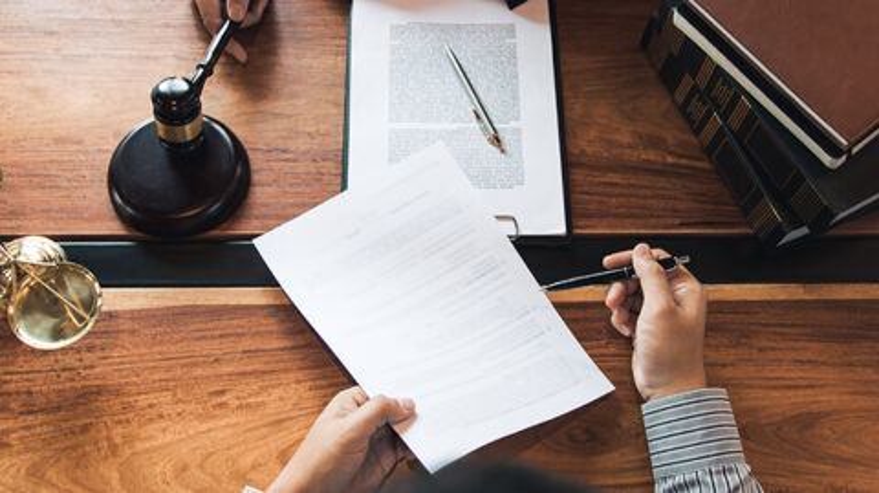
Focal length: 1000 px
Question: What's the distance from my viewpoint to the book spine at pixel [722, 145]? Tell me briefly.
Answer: Somewhere near 99.3 cm.

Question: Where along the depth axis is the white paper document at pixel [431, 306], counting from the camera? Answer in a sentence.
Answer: It's about 92.9 cm away.

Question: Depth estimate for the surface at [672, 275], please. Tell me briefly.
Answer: About 95.2 cm.

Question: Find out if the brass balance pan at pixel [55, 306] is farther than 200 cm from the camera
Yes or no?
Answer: no

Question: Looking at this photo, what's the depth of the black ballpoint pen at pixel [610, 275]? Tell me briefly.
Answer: 93.5 cm, roughly.

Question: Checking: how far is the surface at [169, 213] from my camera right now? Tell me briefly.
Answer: Maybe 93.8 cm.

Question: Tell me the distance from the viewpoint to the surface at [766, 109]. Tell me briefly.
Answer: Roughly 94.2 cm from the viewpoint.

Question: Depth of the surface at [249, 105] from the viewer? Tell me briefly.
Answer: Estimated at 102.0 cm.

